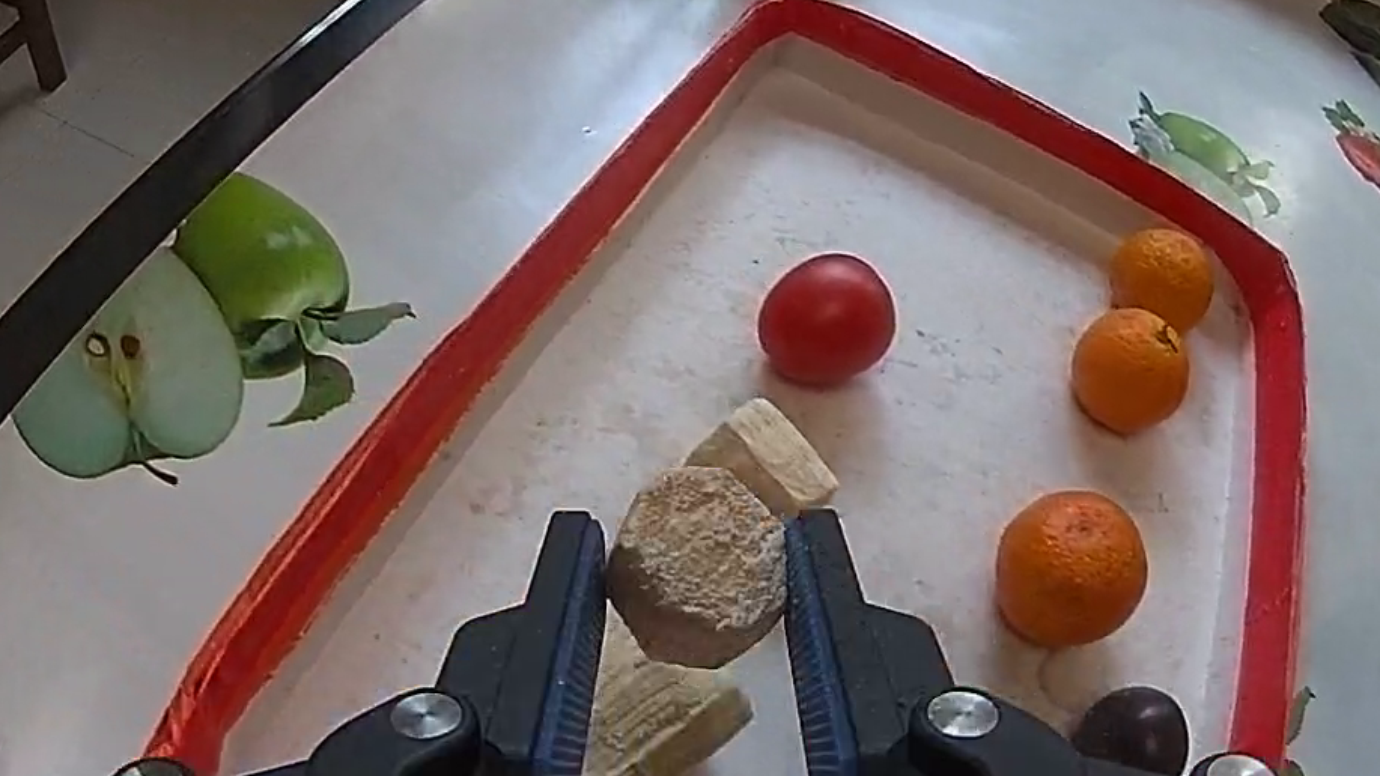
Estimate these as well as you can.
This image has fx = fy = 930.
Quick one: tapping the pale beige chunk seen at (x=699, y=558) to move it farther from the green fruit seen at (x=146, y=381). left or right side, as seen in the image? left
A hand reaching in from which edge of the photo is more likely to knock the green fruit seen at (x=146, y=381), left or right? left
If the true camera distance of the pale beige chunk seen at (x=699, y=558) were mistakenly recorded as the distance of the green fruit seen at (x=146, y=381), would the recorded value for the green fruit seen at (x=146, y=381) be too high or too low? too low
